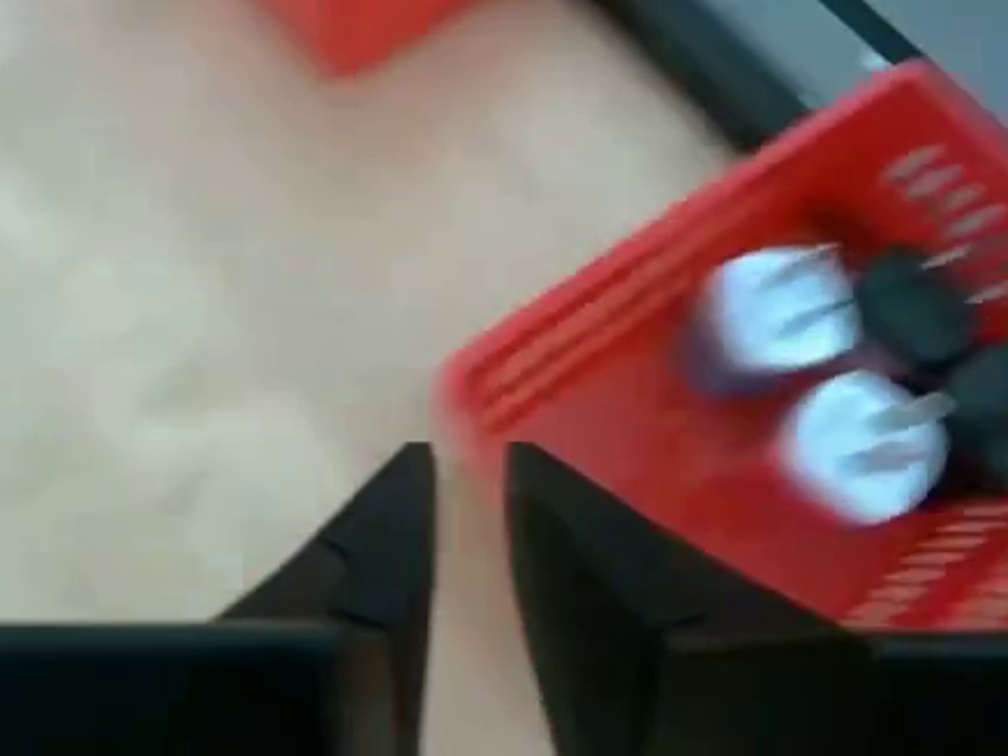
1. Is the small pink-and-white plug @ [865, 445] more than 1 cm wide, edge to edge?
Yep.
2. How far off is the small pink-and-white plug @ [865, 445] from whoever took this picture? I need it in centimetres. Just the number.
16.6
